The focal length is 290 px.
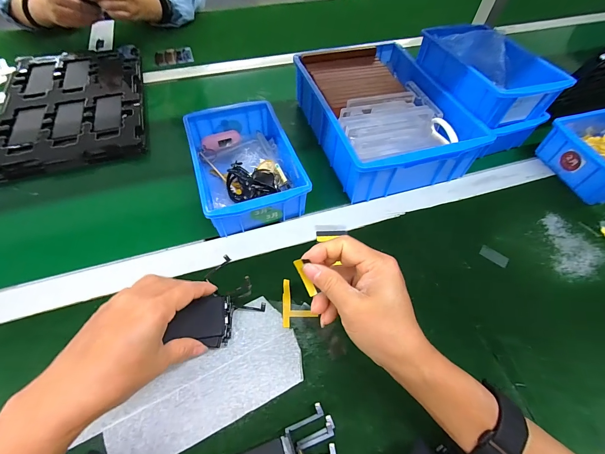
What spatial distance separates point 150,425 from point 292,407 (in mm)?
131

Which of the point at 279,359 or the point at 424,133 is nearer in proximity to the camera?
the point at 279,359

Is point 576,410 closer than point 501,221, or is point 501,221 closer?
point 576,410

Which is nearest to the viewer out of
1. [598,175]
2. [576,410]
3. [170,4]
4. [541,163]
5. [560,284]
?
[576,410]

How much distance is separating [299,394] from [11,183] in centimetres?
52.0

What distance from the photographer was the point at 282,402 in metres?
0.279

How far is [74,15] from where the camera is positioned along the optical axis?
1.919ft

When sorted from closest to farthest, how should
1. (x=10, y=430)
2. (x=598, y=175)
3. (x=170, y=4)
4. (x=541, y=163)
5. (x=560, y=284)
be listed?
(x=10, y=430) < (x=560, y=284) < (x=598, y=175) < (x=541, y=163) < (x=170, y=4)

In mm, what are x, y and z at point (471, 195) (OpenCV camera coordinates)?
(250, -47, 428)

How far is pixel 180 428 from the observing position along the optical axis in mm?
265

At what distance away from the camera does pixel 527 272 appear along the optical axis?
354 mm

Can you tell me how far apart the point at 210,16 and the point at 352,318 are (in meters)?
0.879

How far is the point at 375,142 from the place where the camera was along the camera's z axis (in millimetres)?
390

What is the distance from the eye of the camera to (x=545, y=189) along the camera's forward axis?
1.438ft

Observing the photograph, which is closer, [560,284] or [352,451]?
[352,451]

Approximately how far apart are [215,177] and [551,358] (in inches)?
18.35

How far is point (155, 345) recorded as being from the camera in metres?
0.234

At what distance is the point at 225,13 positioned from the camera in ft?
2.544

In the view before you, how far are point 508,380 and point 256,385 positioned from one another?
0.253 metres

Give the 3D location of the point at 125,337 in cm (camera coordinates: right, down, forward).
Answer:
(-13.2, 8.2, 21.5)

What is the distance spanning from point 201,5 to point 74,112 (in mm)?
500

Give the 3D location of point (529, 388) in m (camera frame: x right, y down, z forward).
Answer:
(0.227, 0.161, 0.288)

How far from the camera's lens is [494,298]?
1.078 feet
